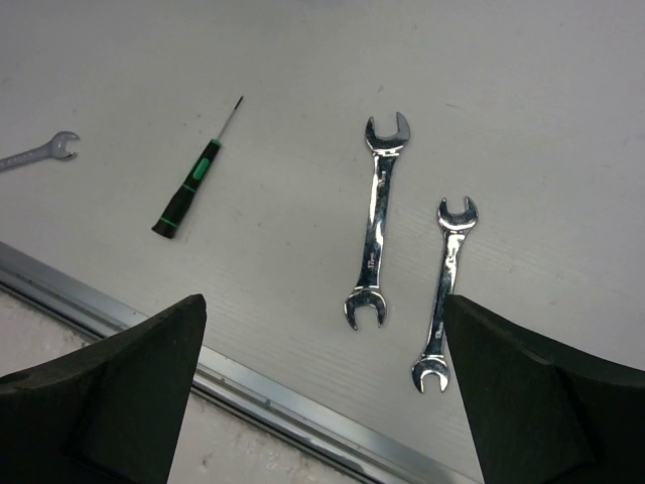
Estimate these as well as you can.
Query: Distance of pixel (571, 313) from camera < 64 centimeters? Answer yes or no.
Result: yes
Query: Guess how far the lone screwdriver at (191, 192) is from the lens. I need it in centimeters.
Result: 35.2 centimeters
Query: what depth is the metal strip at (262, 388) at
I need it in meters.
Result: 0.328 meters
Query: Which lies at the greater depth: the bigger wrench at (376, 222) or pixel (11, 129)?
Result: pixel (11, 129)
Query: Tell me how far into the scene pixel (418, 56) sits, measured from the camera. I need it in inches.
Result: 13.6 inches
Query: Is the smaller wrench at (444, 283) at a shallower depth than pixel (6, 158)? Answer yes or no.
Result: yes
